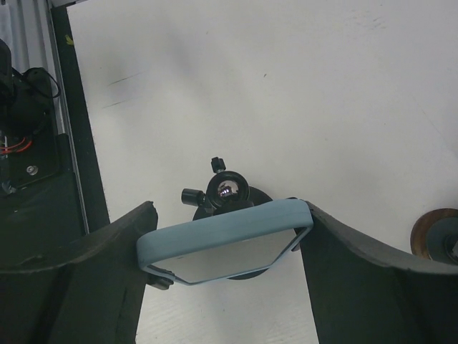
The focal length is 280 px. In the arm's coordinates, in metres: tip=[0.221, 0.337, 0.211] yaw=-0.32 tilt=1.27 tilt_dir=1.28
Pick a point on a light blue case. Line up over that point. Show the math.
Light blue case: pixel (239, 243)
Going straight down, the gripper lands at: (242, 252)
Offset right in the picture: about 0.008 m
Offset up in the picture: about -0.023 m (measured parallel to the ground, though from here the point appears above the landing spot)
Picture right, in the arm's axes = (cos(yaw), sin(yaw)) = (cos(-0.32), sin(-0.32)) = (0.949, -0.315)
Picture up, in the arm's axes = (-sin(yaw), cos(yaw)) = (0.315, 0.949)
Move = offset right * picture right + offset up * picture up = 0.008 * (0.949, -0.315) + (-0.023) * (0.315, 0.949) = (0.000, -0.024) m
Target = tip + move = (0.221, 0.337) + (0.000, -0.024) = (0.221, 0.313) m
Distance to move = sqrt(0.000^2 + (-0.024)^2) = 0.024 m
Lined up to begin with (within 0.02 m)? 0.024 >= 0.02, so no
